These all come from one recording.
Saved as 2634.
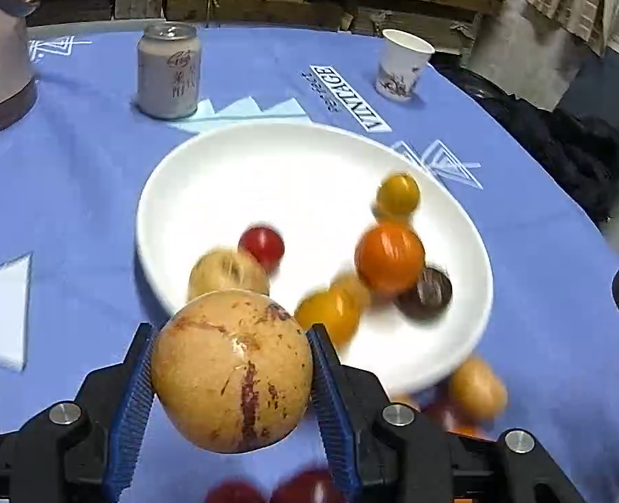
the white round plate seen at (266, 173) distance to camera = 35.2 centimeters
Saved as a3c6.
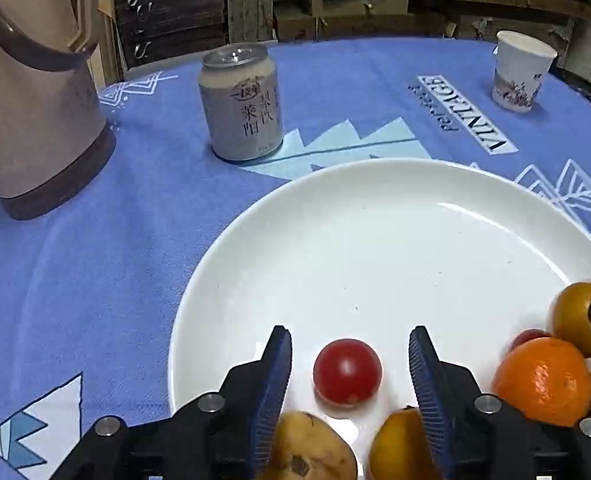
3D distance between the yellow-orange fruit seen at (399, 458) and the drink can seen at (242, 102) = 25.0 centimeters
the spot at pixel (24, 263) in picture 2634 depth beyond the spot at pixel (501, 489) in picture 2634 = 18.0 centimeters
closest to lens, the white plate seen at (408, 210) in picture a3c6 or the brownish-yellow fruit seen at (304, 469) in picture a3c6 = The brownish-yellow fruit
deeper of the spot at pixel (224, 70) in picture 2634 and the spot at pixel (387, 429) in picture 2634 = The spot at pixel (224, 70) in picture 2634
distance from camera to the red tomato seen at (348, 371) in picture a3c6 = 14.1 centimeters
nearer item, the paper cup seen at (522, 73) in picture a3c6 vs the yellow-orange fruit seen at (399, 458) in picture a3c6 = The yellow-orange fruit
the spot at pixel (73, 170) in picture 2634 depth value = 31.4 centimeters
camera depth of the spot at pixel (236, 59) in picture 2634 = 53.0 centimeters
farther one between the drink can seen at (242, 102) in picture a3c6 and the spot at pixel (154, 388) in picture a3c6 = The drink can seen at (242, 102) in picture a3c6
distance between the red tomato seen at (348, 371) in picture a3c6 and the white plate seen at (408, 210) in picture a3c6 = 12.6 centimeters
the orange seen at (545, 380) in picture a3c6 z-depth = 10.3 centimeters
